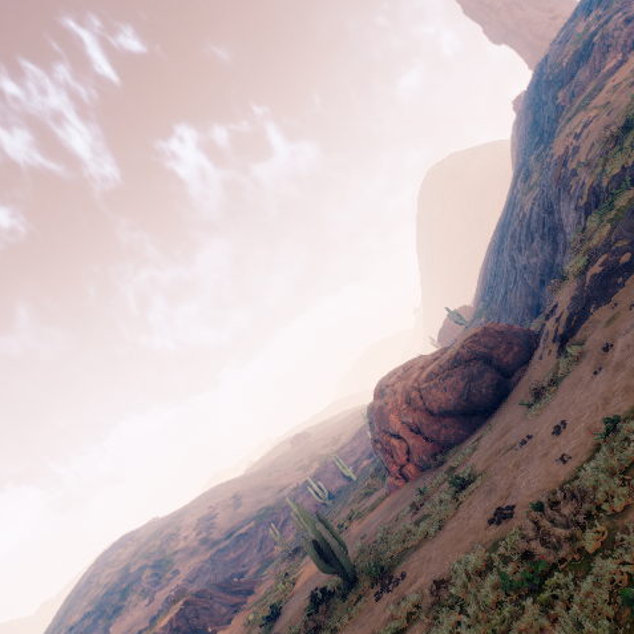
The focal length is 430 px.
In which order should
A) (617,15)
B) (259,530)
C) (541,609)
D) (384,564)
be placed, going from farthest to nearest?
(259,530)
(617,15)
(384,564)
(541,609)

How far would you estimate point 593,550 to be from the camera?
6328mm

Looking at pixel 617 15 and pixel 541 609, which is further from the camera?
pixel 617 15

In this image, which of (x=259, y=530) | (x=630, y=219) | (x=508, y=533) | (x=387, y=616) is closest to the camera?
(x=508, y=533)

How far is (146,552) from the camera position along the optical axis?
69.0 meters

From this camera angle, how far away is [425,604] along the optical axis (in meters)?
8.74

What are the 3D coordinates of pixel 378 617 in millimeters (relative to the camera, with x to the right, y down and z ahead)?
(1448, 7016, 10599)

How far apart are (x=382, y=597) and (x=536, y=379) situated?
10363mm

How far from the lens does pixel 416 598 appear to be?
950 centimetres

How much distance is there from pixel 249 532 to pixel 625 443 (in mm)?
59216

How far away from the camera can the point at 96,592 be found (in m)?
68.1

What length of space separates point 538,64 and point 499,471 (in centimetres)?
6797

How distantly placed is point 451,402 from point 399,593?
11281 mm

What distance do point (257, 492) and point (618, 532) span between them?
73779mm

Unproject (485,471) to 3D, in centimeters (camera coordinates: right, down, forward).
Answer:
(518, 465, 1343)

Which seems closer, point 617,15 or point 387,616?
point 387,616

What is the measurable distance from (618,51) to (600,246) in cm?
3256

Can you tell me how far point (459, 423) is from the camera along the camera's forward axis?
813 inches

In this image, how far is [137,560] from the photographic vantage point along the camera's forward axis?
6796 cm

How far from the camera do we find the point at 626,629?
189 inches

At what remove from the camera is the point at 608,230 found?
1737cm

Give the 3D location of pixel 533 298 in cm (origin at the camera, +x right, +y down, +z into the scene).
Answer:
(2024, -190, 3968)
